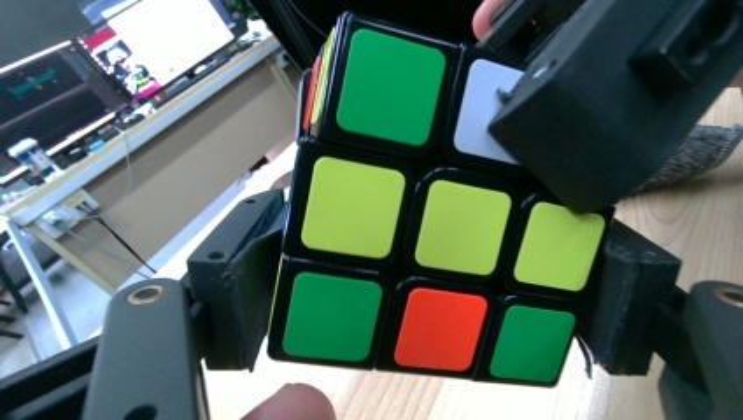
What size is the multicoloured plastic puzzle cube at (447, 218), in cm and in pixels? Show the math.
True span ≈ 6.3 cm
Edge pixels: (427, 371), (471, 47)
Span in the image = √((471 − 427)² + (371 − 47)²) = 327 px
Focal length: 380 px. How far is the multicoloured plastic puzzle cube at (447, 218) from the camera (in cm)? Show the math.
Depth = focal length × true span ÷ span in the image = 380 × 6.3 ÷ 327 = 7.3 cm
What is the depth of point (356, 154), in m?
0.068
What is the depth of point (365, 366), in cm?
7.9
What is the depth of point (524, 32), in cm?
12.0
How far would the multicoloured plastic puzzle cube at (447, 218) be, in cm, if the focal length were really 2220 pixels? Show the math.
Depth = focal length × true span ÷ span in the image = 2220 × 6.3 ÷ 327 = 42.8 cm
